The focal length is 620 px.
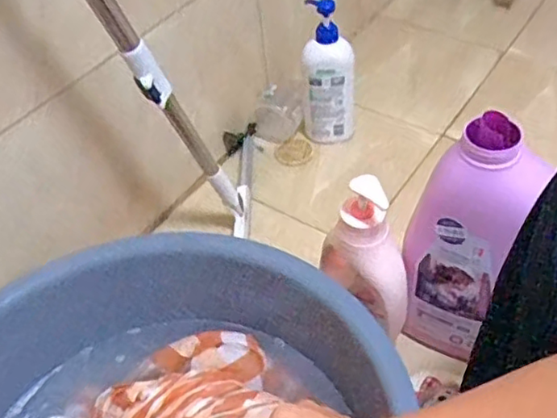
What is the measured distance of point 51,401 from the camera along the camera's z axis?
0.714 meters

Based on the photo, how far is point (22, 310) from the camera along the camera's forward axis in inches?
27.24

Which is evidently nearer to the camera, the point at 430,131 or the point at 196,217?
the point at 196,217

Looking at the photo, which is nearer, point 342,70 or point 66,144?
point 66,144

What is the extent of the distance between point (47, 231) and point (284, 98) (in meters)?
0.446

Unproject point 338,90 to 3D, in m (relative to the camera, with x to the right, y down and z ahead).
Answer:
(0.094, -0.185, 0.972)

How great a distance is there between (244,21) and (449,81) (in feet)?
1.348

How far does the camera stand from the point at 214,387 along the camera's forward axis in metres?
0.655

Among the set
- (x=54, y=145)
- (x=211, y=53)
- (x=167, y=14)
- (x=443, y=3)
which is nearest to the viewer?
(x=54, y=145)

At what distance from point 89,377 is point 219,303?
17.8 centimetres

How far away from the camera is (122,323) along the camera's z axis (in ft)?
2.382

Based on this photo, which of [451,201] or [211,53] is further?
[211,53]

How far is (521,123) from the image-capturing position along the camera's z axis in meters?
1.076

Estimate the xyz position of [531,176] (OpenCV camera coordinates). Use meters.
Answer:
(0.240, -0.031, 0.573)

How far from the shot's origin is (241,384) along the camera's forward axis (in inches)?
26.05

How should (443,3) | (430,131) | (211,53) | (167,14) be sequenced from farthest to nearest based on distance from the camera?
(443,3) → (430,131) → (211,53) → (167,14)

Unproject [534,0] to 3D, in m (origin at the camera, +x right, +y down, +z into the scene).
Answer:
(0.526, -0.428, 1.259)

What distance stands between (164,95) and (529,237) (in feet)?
1.394

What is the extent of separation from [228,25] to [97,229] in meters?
0.358

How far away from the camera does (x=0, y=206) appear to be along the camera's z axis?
738mm

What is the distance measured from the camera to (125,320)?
726 mm

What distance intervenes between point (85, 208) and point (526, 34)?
1.012 metres

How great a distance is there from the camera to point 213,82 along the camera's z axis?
961mm
